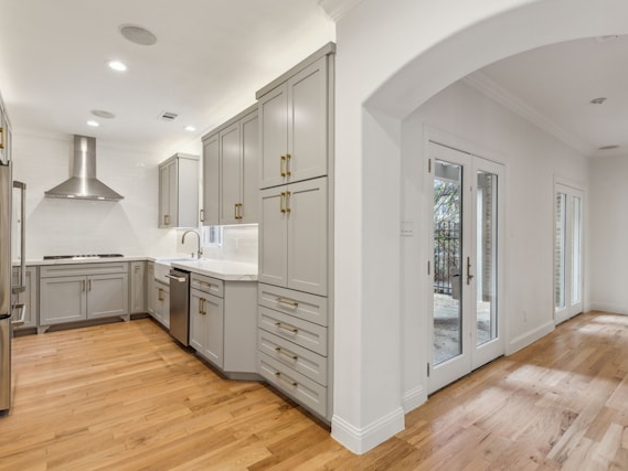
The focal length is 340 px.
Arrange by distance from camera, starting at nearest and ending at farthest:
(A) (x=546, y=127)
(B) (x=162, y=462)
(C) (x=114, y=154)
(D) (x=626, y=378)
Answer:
(B) (x=162, y=462)
(D) (x=626, y=378)
(A) (x=546, y=127)
(C) (x=114, y=154)

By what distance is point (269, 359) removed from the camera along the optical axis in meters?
2.75

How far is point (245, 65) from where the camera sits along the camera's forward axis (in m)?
3.08

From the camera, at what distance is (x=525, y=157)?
3.90m

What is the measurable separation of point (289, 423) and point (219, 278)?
4.26 ft

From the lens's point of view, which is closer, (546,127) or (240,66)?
(240,66)

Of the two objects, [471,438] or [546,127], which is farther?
[546,127]

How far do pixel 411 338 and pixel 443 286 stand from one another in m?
0.66

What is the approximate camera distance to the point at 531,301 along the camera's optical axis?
399 centimetres

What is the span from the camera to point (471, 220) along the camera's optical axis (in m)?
3.09

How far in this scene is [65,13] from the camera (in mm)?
2373

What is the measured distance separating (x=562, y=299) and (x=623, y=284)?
1502 millimetres

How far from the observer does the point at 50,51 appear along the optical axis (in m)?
2.83

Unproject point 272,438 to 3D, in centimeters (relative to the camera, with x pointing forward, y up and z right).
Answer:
(214, -127, -26)

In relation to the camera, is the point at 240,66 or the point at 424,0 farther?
the point at 240,66

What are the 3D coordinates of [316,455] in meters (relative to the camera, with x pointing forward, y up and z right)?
(1.98, -1.27, 0.01)

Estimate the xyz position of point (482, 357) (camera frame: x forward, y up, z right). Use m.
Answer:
(3.26, -1.17, 1.61)

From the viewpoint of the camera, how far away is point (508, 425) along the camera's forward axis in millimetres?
2314

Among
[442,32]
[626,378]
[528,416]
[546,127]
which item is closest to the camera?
[442,32]

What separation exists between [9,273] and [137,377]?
4.45 ft

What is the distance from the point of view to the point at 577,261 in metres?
5.57

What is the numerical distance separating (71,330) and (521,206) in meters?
5.84

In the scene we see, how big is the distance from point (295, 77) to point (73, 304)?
14.2 ft
